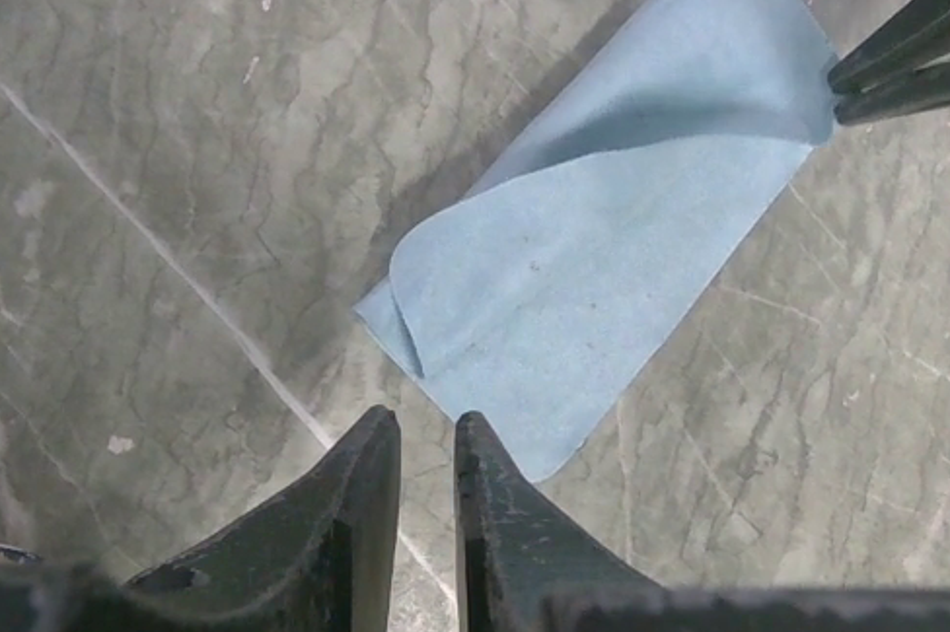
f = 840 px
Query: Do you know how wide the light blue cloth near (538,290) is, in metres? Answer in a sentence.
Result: The real width of the light blue cloth near (538,290) is roughly 0.064m.
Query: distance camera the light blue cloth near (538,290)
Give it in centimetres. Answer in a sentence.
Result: The distance from the camera to the light blue cloth near (538,290) is 20.9cm.
